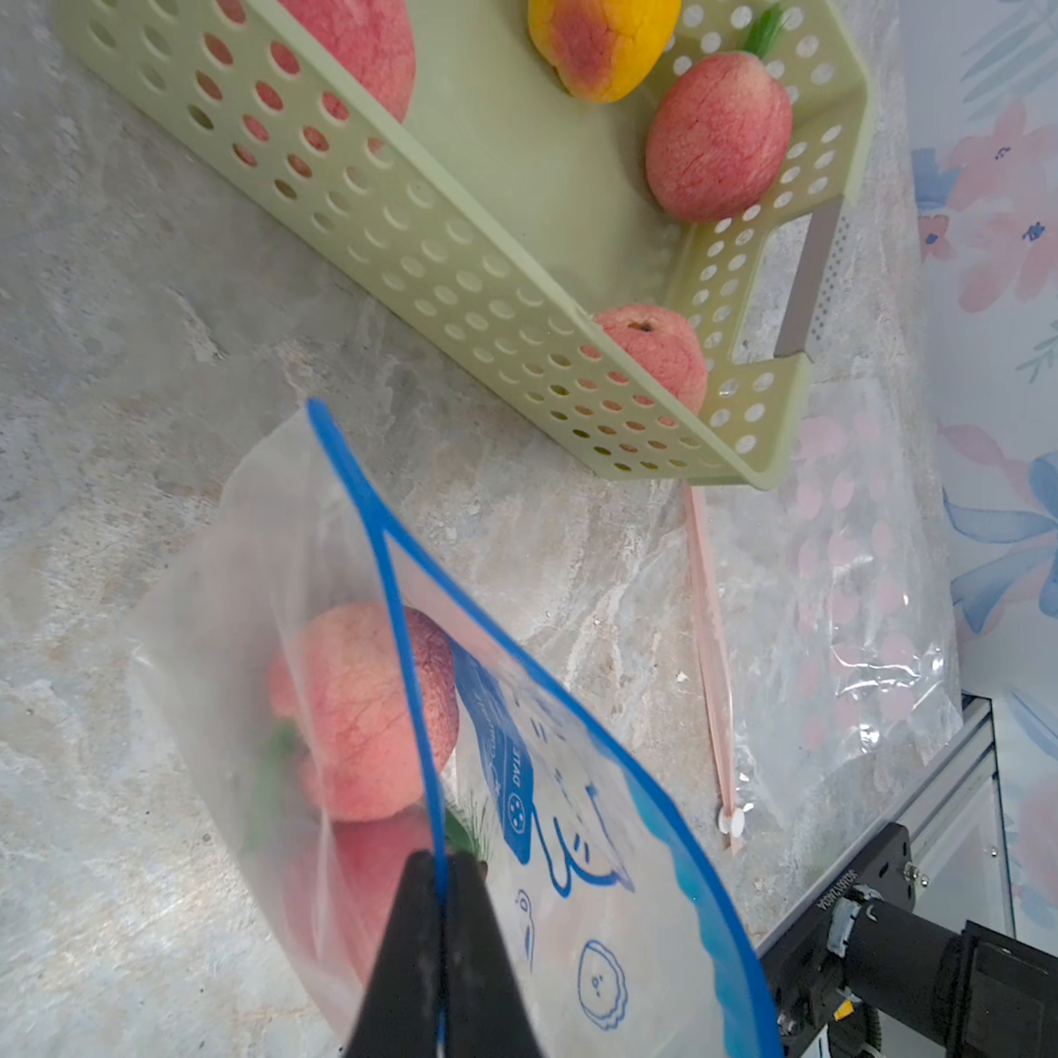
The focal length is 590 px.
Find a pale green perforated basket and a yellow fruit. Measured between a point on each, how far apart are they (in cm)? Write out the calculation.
Pale green perforated basket: pixel (458, 255), depth ≈ 18.6 cm
Yellow fruit: pixel (599, 41), depth ≈ 25.2 cm
Difference in the image plane ≈ 13.1 cm
Depth difference = 25.2 - 18.6 = 6.6 cm
Distance = sqrt(difference in the image plane^2 + depth difference^2) = sqrt(13.1^2 + 6.6^2) = 14.7 cm
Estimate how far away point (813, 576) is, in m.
0.402
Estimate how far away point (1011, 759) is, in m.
0.564
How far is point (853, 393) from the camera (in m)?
0.429
